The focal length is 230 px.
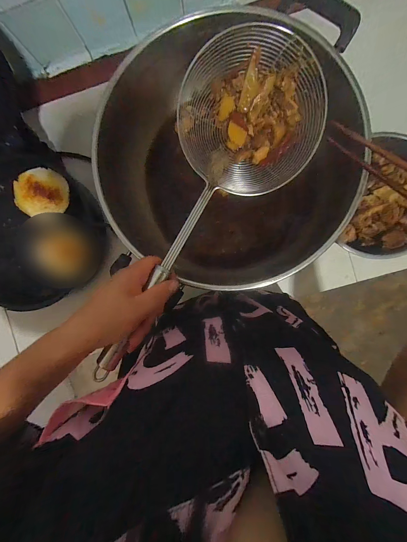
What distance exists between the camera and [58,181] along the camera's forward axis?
0.443 metres

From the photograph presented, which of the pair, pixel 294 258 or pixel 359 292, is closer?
pixel 294 258

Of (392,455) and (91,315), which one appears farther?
(91,315)

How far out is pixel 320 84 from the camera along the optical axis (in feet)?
0.882

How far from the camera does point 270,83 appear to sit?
0.936 ft

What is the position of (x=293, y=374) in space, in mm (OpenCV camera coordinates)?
(76, 88, 198)

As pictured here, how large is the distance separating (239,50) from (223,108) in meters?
0.058

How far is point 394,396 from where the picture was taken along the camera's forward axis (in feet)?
0.929

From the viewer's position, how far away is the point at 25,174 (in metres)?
0.447

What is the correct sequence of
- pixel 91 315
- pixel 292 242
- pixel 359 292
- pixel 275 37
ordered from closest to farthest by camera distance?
pixel 91 315 → pixel 275 37 → pixel 292 242 → pixel 359 292

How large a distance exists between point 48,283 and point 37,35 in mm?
447

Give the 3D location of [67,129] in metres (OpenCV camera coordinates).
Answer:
(-0.296, -0.308, 0.511)

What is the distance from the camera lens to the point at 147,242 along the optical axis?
358 mm

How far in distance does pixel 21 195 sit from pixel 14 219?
0.236 ft

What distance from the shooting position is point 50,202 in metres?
0.450

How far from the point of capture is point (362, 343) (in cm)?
125.9

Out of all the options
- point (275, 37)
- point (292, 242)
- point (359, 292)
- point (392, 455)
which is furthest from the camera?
point (359, 292)

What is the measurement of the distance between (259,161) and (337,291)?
4.033 feet

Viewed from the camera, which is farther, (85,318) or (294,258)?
(294,258)

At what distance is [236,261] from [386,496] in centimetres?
30.1

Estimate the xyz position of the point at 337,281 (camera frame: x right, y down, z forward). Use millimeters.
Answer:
(292, 23, 513)

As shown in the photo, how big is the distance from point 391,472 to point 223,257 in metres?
0.301

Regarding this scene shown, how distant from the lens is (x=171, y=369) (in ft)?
0.643
